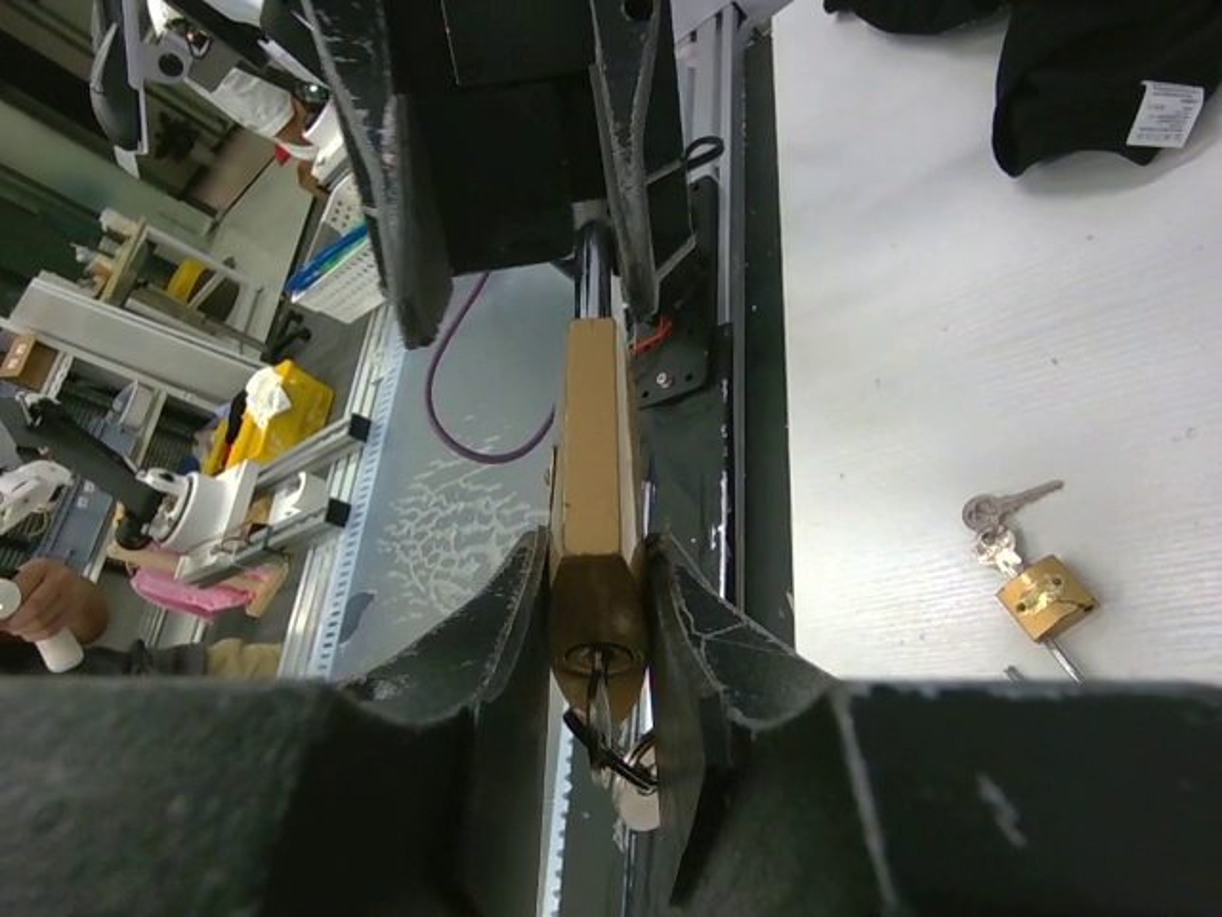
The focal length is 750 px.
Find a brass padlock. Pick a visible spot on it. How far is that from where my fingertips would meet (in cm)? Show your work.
Where the fingertips would meet: at (601, 545), depth ~ 14.9 cm
Brass padlock: at (1045, 597), depth ~ 31.4 cm
Forward = object depth - fingertip depth = 31.4 - 14.9 = 16.5 cm
Right of the fingertips ~ 18.7 cm
Down from the fingertips ~ 4.1 cm
Distance = sqrt(forward**2 + right**2 + down**2) = sqrt(16.5**2 + 18.7**2 + 4.1**2) = 25.3 cm
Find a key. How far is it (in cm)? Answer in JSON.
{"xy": [986, 511], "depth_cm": 35.3}
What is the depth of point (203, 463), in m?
3.540
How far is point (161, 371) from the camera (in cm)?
346.8
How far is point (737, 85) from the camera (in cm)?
63.5
